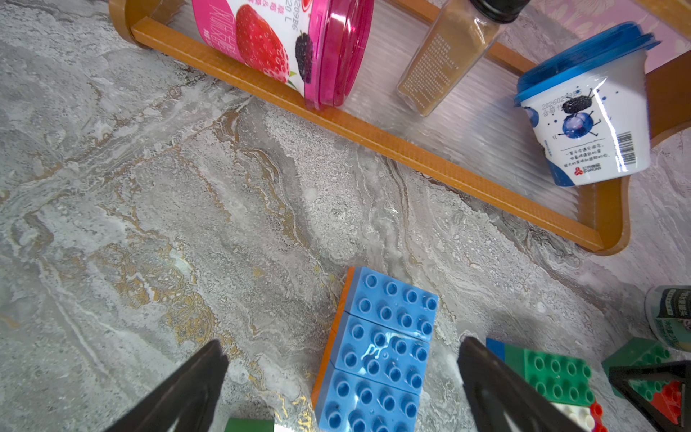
[INFO] the blue slab seen at (385,343) left-right relation to gripper: right
[INFO] the blue slab seen at (385,343) ahead of fingertips along the tool axis: 4.5 cm
